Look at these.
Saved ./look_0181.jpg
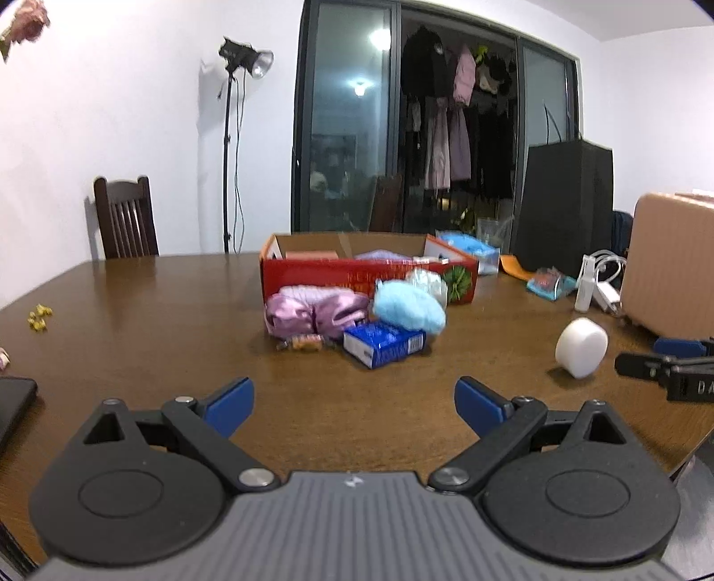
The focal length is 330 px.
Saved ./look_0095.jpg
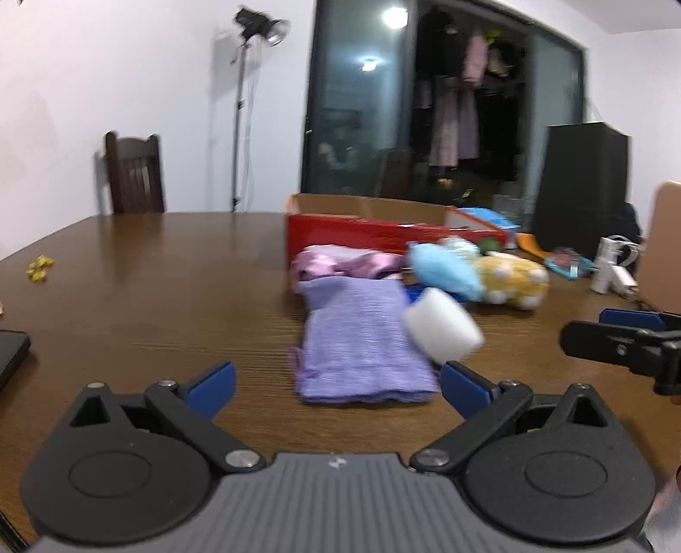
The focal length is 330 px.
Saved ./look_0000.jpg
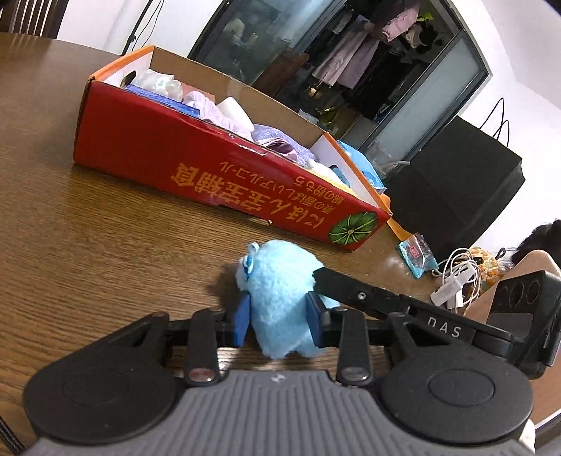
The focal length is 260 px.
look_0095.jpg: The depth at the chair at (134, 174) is 86.7 centimetres.
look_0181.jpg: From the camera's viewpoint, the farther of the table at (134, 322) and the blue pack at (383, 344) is the table.
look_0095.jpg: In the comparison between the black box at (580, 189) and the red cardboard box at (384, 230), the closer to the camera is the red cardboard box.
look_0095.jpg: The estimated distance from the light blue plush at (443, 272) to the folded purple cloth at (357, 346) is 12.0 centimetres.
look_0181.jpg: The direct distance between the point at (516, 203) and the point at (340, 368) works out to 248.3 centimetres.
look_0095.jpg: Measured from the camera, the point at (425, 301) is 23.9 centimetres away.
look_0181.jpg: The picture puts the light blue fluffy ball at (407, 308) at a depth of 33.4 centimetres.
